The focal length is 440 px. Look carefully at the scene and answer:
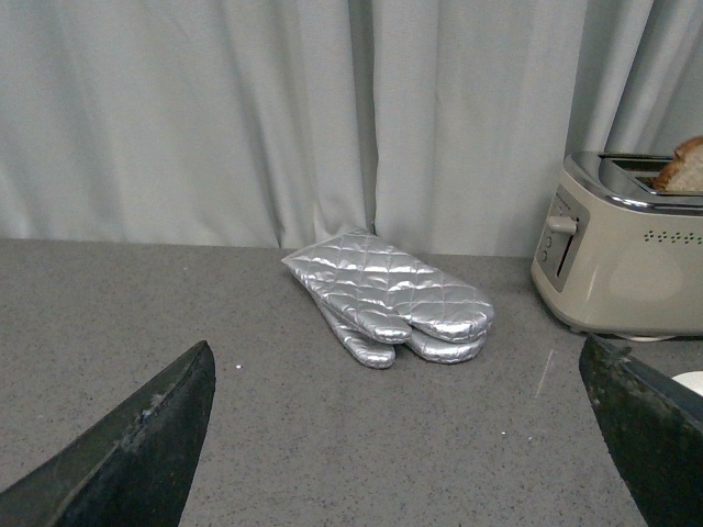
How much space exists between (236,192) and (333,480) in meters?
0.43

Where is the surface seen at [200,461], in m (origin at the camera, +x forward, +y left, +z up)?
(0.378, 0.131, -0.166)

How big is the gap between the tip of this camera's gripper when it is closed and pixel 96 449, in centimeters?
6.1

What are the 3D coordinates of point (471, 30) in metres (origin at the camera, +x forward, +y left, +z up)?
(0.523, -0.145, 0.288)

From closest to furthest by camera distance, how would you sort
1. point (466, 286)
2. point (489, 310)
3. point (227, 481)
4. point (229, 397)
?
point (227, 481)
point (229, 397)
point (489, 310)
point (466, 286)

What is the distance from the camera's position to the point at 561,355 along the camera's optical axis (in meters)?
0.51

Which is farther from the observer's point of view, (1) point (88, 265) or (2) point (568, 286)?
(1) point (88, 265)

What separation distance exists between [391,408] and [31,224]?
2.074 feet

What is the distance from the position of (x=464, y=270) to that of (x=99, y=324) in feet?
1.63

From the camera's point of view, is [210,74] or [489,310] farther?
[210,74]

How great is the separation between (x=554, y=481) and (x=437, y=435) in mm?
103

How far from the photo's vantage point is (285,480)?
36.5 centimetres

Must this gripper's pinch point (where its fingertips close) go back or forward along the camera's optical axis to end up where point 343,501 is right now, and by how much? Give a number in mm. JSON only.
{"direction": "forward", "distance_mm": 250}

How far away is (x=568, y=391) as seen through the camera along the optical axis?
46.1cm

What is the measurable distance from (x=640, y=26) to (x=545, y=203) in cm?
23.4

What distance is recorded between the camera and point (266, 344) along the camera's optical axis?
0.51m

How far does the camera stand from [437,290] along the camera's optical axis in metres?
0.54

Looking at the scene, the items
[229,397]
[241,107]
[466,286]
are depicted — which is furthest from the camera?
[241,107]

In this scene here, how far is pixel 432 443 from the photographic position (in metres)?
0.40

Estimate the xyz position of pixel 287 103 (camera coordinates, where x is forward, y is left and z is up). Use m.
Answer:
(0.585, 0.085, 0.222)

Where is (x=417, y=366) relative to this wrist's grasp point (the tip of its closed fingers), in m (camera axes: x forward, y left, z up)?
(0.388, -0.064, -0.089)

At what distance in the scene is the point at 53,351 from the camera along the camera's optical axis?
0.48m

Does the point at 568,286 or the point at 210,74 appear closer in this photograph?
the point at 568,286

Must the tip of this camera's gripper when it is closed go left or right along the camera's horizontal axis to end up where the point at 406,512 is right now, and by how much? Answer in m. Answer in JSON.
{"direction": "right", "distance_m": 0.034}

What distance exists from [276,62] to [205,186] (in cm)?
20.5

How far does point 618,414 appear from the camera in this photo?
85 mm

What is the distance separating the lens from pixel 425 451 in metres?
0.39
